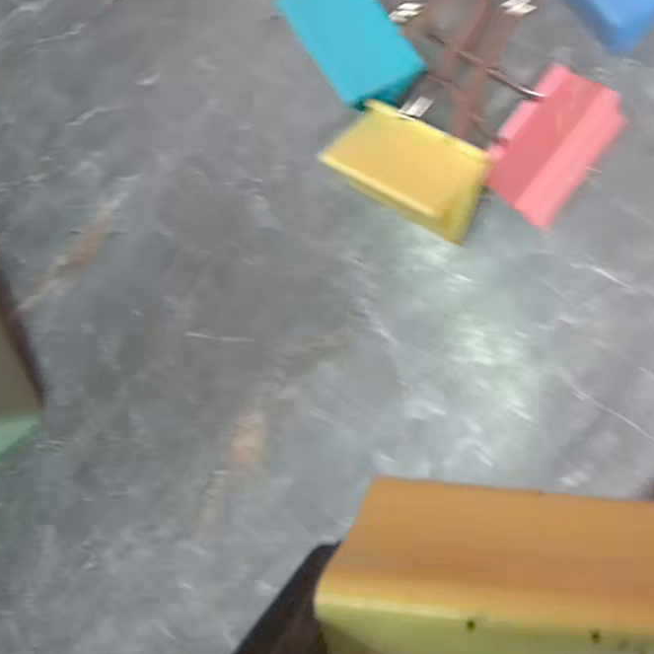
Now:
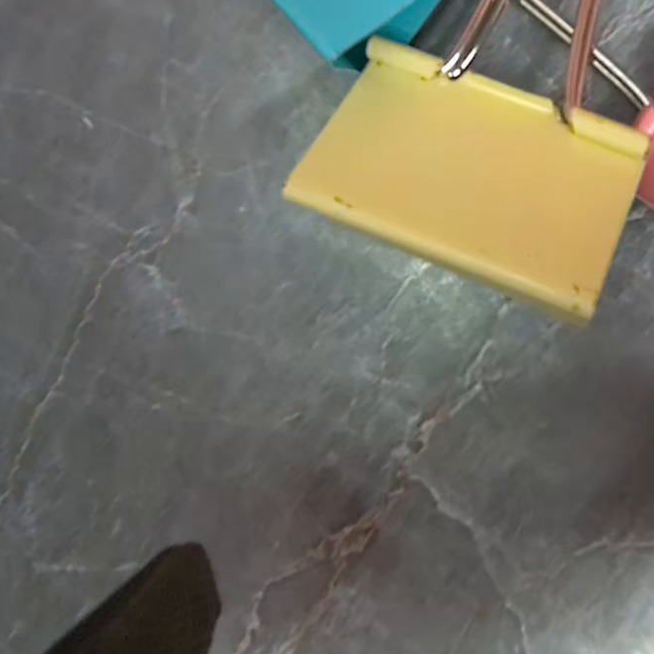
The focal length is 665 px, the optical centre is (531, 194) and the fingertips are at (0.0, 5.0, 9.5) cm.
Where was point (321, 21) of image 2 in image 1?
[346, 88]
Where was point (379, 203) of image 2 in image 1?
[359, 165]
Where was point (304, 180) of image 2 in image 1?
[330, 153]
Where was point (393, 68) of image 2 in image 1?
[376, 112]
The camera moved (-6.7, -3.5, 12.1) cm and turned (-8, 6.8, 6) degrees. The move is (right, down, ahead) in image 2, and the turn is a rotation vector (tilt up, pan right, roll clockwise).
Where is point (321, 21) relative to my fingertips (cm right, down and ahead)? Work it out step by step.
Match in image 1: (346, 88)
Lens distortion: small
Without the rotation = (346, 88) rotated by (8, -6.8, -6) degrees = (234, 9)
Shift in x = 234 − 321 = -87 px
Pixels from centre = 234 − 531 = -297 px
Depth = (focal length × move right − pixels from centre × move ahead) ÷ shift = (665 × (-6.7) − (-297) × 12.1) ÷ (-87) = (-4455.5 − (-3593.7)) ÷ (-87) = -861.8 ÷ (-87) = 9.9 cm
Right of the camera ≈ -3.2 cm
Down from the camera ≈ -2.4 cm
Offset = (right, down, depth) − fingertips = (-3.2, -2.4, 9.9) − (0.0, 5.0, 9.5) = (-3.2, -7.4, 0.4) cm
Is that point where the fingertips would close? no
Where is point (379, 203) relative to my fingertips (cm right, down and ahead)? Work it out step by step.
Match in image 1: (359, 165)
Lens distortion: small
Without the rotation = (359, 165) rotated by (8, -6.8, -6) degrees = (261, 91)
Shift in x = 261 − 379 = -118 px
Pixels from centre = 261 − 531 = -270 px
Depth = (focal length × move right − pixels from centre × move ahead) ÷ shift = (665 × (-6.7) − (-270) × 12.1) ÷ (-118) = (-4455.5 − (-3267)) ÷ (-118) = -1188.5 ÷ (-118) = 10.1 cm
Right of the camera = (x − centre x) × depth ÷ focal length = (379 − 531) × 10.1 ÷ 665 = -2.3 cm
Down from the camera = (y − centre y) × depth ÷ focal length = (203 − 194) × 10.1 ÷ 665 = 0.1 cm
Offset = (right, down, depth) − fingertips = (-2.3, 0.1, 10.1) − (0.0, 5.0, 9.5) = (-2.3, -4.9, 0.6) cm
Is that point where the fingertips would close? no
